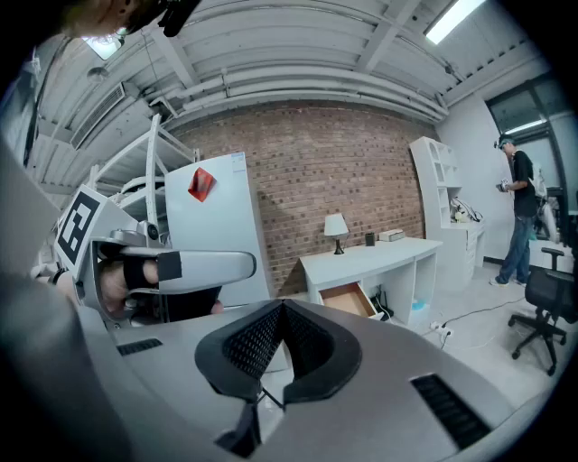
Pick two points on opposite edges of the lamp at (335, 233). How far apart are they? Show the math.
True span ~ 19.4 cm
Edges: (324, 233), (347, 233)
Span in pixels = 347 - 324 = 23 px
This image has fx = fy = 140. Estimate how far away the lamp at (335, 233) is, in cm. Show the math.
Depth = focal length * true span / span in pixels = 140 * 19.4 / 23 = 118.1 cm
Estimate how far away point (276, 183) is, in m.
1.28
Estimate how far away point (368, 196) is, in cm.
135.3
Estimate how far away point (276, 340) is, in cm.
9.4
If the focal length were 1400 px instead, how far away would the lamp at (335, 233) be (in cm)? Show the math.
Depth = focal length * true span / span in pixels = 1400 * 19.4 / 23 = 1180.9 cm
